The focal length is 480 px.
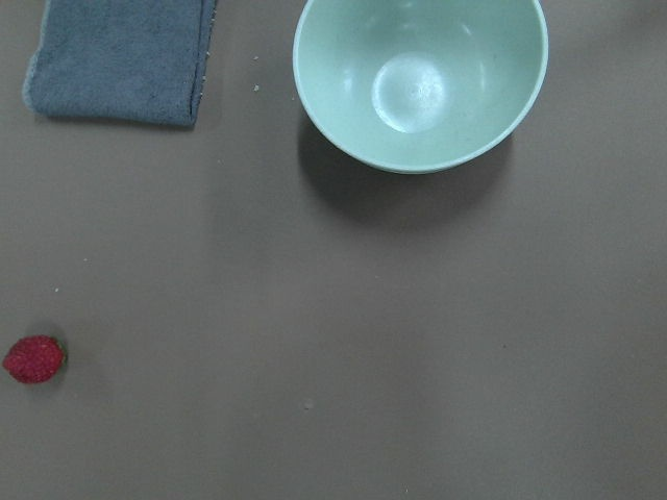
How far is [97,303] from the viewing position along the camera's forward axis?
12.80 inches

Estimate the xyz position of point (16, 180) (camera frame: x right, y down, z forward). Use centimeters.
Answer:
(-22.8, -4.8, 34.3)

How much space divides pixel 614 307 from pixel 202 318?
0.253 m

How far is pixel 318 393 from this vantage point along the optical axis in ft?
0.983

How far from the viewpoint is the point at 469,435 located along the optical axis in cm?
28.6

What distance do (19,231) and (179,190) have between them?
12.1cm

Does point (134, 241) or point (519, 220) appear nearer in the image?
point (519, 220)

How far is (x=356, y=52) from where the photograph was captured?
300 millimetres

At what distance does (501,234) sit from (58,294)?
0.970 ft

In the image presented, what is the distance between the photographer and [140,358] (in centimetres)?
31.7

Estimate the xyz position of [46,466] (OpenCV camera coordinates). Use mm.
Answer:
(-191, 144, 317)

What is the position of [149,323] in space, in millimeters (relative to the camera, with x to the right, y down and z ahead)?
(-122, 50, 319)

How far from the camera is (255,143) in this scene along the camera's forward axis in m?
0.322

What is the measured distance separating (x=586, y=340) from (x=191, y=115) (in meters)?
0.287

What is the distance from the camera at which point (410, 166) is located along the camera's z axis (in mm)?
250

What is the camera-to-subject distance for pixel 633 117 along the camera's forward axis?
29.2cm

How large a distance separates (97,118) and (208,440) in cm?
23.4

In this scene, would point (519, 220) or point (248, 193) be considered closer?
point (519, 220)

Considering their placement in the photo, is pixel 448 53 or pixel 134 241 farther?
pixel 134 241

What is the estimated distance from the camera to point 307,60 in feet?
0.893

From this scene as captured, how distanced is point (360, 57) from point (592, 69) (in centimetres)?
14.4
